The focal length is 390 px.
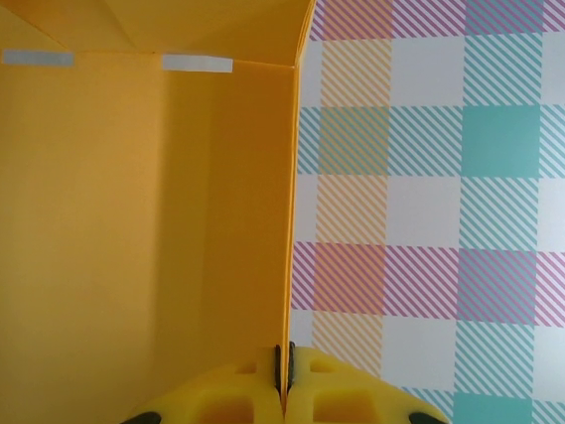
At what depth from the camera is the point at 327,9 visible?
1.684 ft

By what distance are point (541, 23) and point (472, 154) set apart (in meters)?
0.174

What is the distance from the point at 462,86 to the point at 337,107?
6.04 inches

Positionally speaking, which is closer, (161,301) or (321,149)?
(161,301)

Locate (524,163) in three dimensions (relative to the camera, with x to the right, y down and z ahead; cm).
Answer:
(28.9, -5.8, 46.7)

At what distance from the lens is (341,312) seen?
19.42 inches

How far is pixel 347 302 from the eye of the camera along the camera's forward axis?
0.493m

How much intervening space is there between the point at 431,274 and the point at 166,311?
429mm

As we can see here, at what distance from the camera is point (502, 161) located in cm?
47.1

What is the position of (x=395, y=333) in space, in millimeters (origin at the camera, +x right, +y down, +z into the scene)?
(141, 151, 481)

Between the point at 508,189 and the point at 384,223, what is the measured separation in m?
0.151

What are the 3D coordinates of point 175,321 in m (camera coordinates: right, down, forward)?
(-0.031, 0.031, 0.110)

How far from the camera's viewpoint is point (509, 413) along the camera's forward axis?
455mm

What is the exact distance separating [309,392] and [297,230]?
0.437 m

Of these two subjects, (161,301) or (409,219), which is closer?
(161,301)

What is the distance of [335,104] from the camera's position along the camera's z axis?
1.662 feet

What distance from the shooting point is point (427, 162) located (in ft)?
1.592

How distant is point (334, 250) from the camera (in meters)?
0.498

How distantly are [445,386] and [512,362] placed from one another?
3.27 inches

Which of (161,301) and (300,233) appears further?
(300,233)

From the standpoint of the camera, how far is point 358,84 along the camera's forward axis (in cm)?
50.3
